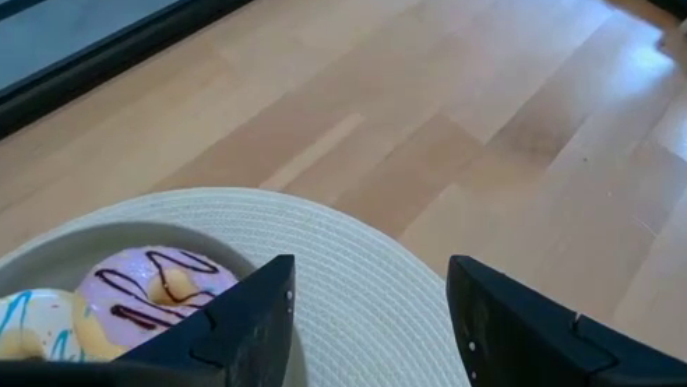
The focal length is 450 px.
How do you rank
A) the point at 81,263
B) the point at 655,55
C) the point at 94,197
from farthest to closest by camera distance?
the point at 655,55 → the point at 94,197 → the point at 81,263

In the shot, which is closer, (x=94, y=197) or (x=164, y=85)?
(x=94, y=197)

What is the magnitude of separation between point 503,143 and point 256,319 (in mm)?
346

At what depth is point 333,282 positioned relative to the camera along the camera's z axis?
284 millimetres

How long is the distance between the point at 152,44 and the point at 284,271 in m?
0.318

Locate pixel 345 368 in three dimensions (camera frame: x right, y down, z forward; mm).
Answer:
(1, 100, 258)

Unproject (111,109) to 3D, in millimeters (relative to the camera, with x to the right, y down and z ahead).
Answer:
(-168, -60, 317)

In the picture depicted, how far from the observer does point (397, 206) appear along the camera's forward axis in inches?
12.76

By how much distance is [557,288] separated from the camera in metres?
0.315

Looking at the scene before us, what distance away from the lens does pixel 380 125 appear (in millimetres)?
361

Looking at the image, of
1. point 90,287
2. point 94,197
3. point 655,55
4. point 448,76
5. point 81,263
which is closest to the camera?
point 90,287

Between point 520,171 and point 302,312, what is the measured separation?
0.688 ft

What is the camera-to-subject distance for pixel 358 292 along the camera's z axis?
0.932ft

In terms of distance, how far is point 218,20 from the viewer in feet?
1.269

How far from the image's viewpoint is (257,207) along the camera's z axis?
30.0 centimetres

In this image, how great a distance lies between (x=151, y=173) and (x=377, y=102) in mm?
185

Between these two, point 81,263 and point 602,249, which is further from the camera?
point 602,249

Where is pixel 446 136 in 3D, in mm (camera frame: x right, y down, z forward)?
(82, -46, 369)

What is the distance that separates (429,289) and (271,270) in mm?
219

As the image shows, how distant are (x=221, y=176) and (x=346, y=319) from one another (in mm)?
127

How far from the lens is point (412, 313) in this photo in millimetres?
284

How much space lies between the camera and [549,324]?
0.071 metres

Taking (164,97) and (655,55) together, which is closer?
(164,97)
